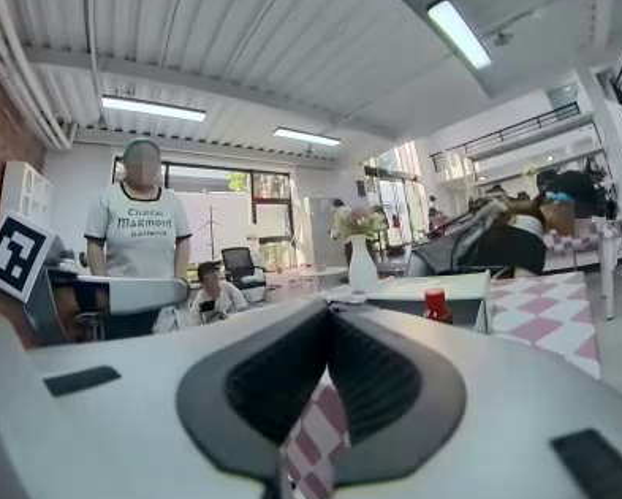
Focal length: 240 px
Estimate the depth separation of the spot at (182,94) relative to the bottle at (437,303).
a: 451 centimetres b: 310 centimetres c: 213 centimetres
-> c: 213 centimetres
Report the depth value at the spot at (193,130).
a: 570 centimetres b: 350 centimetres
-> b: 350 centimetres
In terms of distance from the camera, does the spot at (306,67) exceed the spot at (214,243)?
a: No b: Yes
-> a: No
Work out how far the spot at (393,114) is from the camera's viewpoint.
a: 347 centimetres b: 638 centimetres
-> a: 347 centimetres
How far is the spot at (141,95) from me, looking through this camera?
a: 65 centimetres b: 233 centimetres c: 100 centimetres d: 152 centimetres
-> b: 233 centimetres
